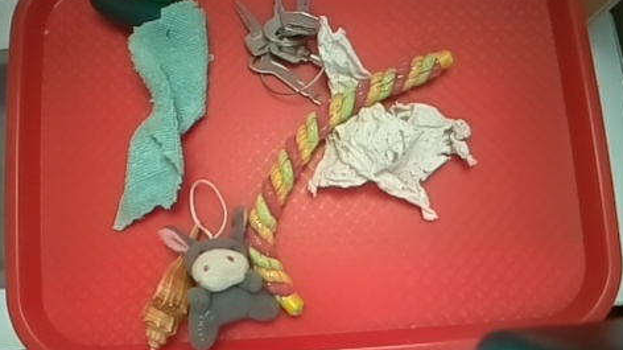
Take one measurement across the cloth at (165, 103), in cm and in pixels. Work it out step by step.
True size ≈ 14.1 cm
Opposite edges: (157, 206), (173, 2)
Size in pixels = √((173 − 157)² + (206 − 2)²) = 205 px
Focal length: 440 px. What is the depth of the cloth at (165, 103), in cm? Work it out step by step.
Depth = focal length × true size / size in pixels = 440 × 14.1 / 205 = 30.3 cm
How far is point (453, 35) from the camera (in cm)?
30.5
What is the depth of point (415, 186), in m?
0.290
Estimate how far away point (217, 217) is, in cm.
29.1
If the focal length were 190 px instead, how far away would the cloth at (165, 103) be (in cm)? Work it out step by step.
Depth = focal length × true size / size in pixels = 190 × 14.1 / 205 = 13.1 cm
